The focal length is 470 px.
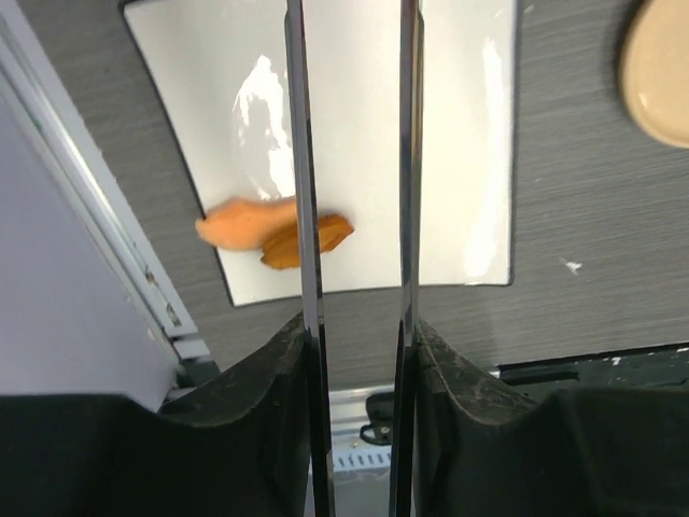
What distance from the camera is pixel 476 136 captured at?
0.946 feet

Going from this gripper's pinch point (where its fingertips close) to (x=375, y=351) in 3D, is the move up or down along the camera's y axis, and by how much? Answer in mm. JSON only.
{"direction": "down", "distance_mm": 65}

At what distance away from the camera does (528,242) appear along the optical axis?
345 millimetres

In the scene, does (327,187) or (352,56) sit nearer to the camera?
(352,56)

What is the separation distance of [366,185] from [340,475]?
1.186 feet

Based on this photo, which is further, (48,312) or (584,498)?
(48,312)

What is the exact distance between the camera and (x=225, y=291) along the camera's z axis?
362 mm

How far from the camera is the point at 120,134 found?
323 millimetres

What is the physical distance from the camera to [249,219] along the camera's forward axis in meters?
0.325

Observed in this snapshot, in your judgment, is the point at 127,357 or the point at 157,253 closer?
the point at 157,253

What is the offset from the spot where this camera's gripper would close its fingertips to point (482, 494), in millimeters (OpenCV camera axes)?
(11, 8, -98)

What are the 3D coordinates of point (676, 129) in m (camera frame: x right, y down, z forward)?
(0.207, -0.080, 0.278)

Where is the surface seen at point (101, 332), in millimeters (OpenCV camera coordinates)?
(-218, 66, 426)

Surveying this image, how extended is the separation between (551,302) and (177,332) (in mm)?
341

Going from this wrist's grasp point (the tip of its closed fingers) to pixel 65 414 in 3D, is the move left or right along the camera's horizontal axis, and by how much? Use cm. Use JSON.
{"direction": "left", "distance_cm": 2.5}

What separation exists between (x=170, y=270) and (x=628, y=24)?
0.360 metres

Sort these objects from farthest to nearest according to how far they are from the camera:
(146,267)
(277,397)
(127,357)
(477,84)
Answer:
(127,357), (146,267), (477,84), (277,397)

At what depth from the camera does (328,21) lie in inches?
10.27

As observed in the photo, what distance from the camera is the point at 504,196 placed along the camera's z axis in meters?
0.305

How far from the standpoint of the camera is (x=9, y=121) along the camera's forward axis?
35.8cm

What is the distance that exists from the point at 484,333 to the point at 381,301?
0.096m

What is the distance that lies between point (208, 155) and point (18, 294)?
185mm

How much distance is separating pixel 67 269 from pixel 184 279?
0.336 feet

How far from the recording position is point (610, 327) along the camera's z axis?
1.259 feet

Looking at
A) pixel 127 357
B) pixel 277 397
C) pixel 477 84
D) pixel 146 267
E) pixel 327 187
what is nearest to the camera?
pixel 277 397

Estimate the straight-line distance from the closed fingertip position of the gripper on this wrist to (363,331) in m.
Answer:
0.262

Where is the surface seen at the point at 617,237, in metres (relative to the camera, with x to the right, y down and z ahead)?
(0.204, -0.016, 0.336)
